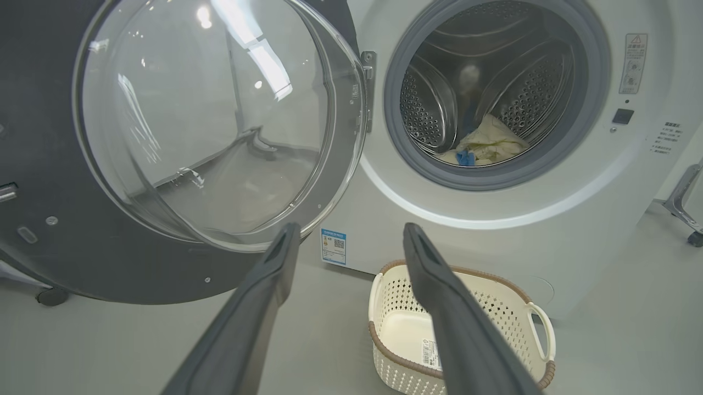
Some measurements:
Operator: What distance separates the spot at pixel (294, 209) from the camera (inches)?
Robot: 15.6
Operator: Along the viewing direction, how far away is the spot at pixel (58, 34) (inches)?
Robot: 6.7
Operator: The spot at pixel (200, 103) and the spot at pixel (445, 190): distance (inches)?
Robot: 17.3
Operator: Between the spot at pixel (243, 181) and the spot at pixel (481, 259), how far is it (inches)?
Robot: 19.3
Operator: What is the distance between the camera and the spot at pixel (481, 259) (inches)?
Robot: 21.9
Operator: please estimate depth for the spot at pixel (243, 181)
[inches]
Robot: 12.5
